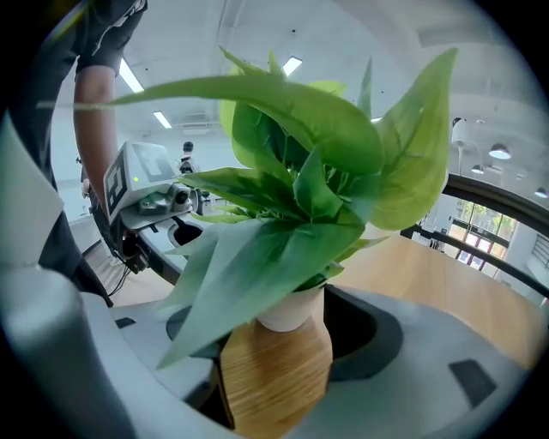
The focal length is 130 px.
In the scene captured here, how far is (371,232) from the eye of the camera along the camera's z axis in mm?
444

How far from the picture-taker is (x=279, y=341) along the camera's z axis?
148 millimetres
